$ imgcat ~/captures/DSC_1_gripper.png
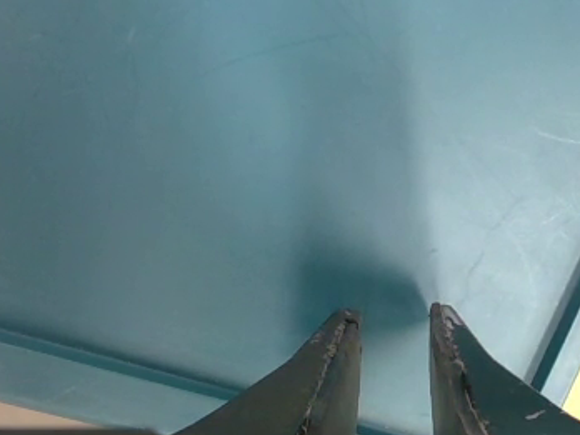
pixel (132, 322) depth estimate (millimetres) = 149
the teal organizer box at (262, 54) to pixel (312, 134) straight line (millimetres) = 19
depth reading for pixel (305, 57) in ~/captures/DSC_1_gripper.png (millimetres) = 139
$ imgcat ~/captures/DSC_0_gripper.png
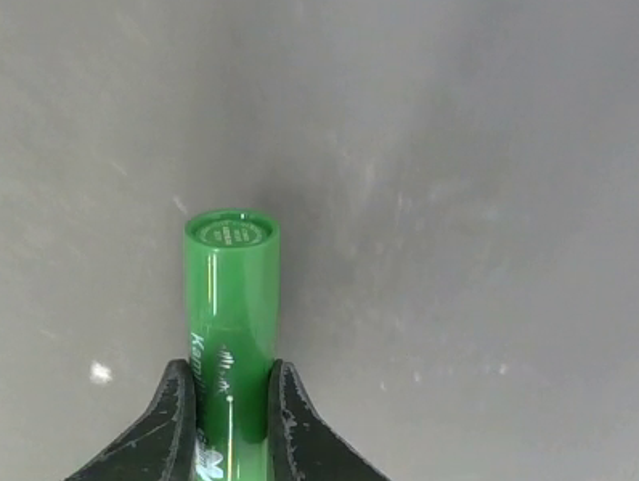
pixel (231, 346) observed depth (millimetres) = 126
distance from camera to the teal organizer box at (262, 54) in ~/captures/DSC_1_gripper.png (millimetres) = 138
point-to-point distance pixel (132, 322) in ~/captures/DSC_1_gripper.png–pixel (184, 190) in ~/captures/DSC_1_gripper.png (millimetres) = 32
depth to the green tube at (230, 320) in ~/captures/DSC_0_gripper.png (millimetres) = 124
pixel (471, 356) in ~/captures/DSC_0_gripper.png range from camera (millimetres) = 171
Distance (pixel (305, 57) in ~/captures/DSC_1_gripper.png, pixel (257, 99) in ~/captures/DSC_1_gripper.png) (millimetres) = 13
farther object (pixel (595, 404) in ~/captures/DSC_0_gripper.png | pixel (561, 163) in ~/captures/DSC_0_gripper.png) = pixel (595, 404) in ~/captures/DSC_0_gripper.png
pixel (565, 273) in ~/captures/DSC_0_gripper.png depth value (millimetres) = 165
